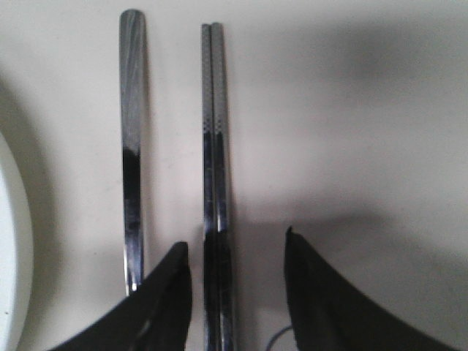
(1) What lateral offset do the fingertips have to make up to be aligned with the white plate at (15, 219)? Give it in centimetres.
Solution: left: 7.8 cm
(2) Tell me the up/down offset of the white plate relative to the end effector's line of sight in the wrist image. Give it in centimetres.
Solution: up: 0.9 cm
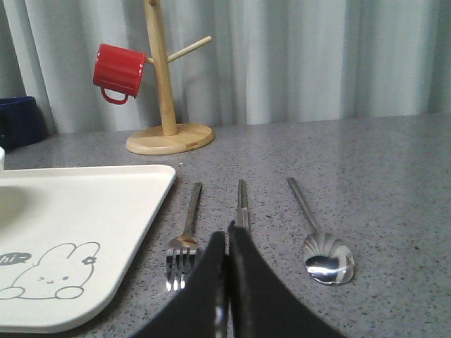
(3) What lateral offset do the fingertips have to make up to be aligned with the white plate at (75, 223)? Give it in centimetres.
Solution: left: 15.3 cm
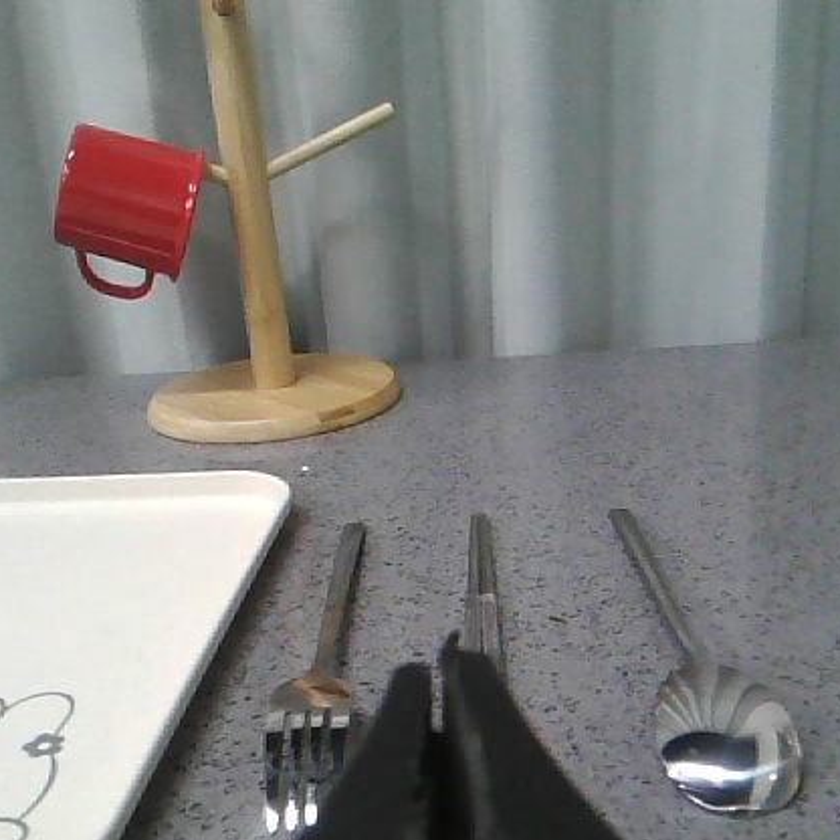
(4) What lateral offset do the fingertips have to make up to be aligned with the spoon? Give it in centimetres.
Solution: right: 7.5 cm
